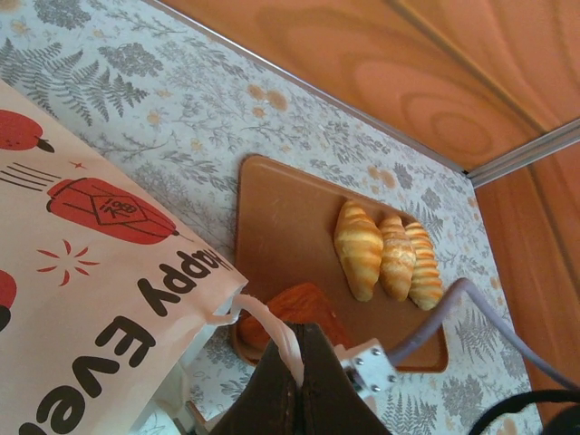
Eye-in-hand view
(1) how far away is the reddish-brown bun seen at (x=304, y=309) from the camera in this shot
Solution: Maybe 15.6 in.
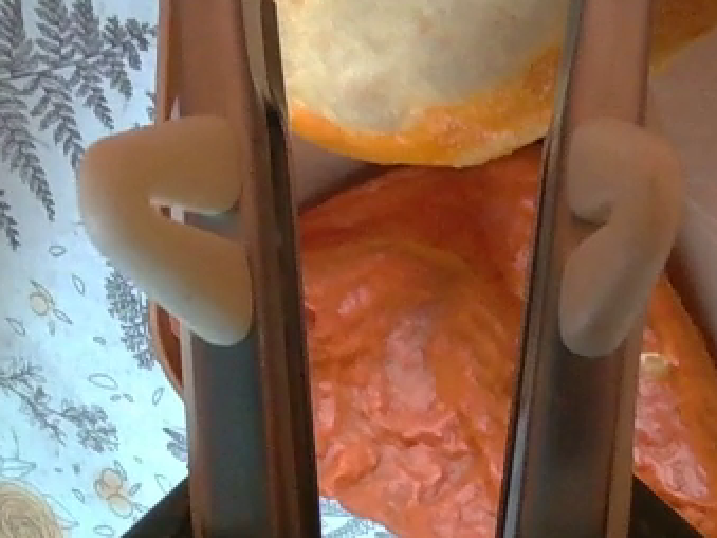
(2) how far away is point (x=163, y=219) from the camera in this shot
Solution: Maybe 2.9 in.
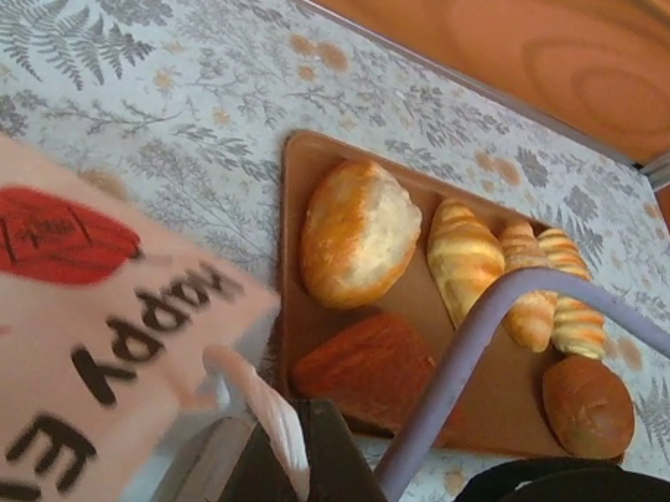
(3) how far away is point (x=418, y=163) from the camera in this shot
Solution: Maybe 24.4 in.
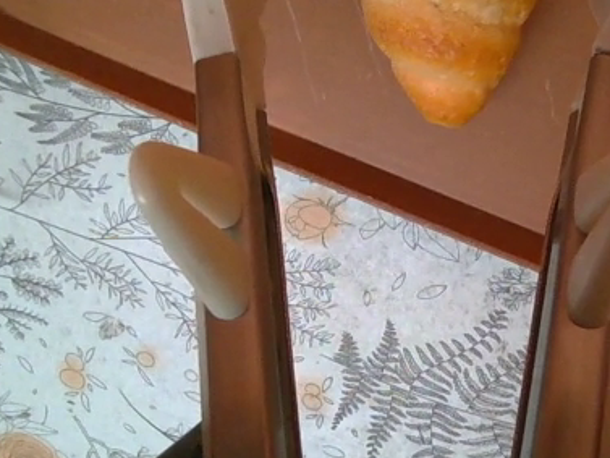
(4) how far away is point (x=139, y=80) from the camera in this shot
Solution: Maybe 9.5 in.
